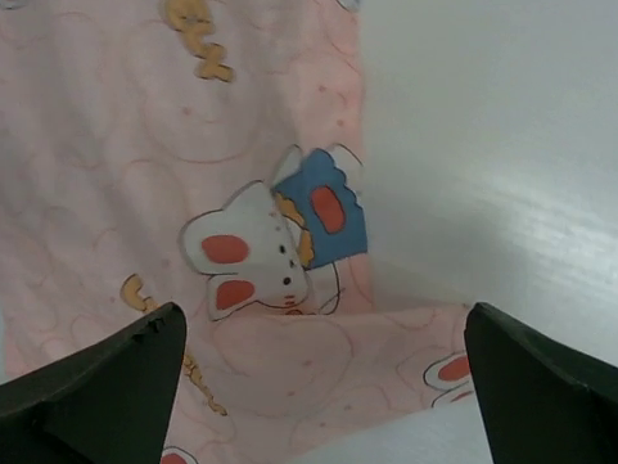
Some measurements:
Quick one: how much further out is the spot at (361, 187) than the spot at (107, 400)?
~18.2 centimetres
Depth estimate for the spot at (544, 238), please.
~25.0 centimetres
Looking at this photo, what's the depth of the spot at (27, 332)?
~33.9 centimetres
